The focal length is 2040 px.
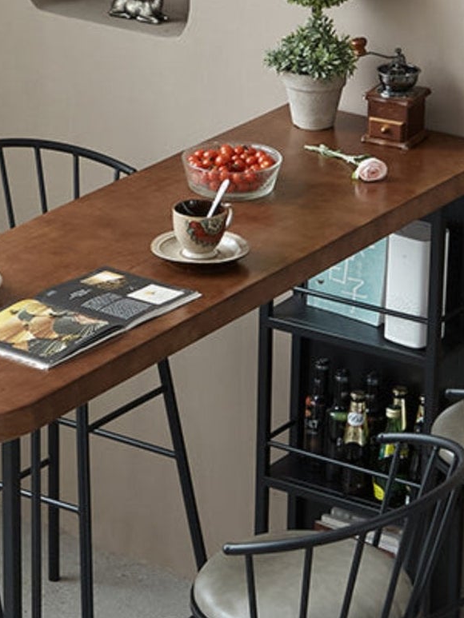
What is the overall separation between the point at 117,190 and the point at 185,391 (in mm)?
835

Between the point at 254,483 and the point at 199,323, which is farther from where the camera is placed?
the point at 254,483

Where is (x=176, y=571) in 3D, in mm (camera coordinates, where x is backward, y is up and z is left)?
(-4501, -582, 123)

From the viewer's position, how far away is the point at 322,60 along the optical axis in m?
3.78

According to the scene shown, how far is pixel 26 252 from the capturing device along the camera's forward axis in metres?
3.34

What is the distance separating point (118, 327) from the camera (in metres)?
3.01

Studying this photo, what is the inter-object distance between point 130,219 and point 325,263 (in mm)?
361

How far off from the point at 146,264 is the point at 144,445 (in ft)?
2.70

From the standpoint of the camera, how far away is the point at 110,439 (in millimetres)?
4394

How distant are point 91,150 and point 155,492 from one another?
0.82 m

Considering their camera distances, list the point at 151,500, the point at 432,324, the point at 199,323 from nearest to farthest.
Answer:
1. the point at 199,323
2. the point at 432,324
3. the point at 151,500

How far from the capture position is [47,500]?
4.00 metres

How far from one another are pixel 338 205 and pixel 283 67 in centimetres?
40

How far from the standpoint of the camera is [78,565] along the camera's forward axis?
4.47m

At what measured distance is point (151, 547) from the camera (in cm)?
453

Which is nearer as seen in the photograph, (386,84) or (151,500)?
(386,84)

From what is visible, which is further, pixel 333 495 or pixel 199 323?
pixel 333 495

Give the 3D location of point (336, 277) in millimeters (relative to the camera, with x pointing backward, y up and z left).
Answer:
(-3950, 60, -202)

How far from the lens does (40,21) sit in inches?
171

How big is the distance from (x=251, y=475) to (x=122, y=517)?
1.30 feet

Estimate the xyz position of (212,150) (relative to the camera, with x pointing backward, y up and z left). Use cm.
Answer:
(-360, 28, 3)

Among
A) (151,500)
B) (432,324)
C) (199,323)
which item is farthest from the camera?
(151,500)

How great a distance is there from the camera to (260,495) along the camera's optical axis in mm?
4044
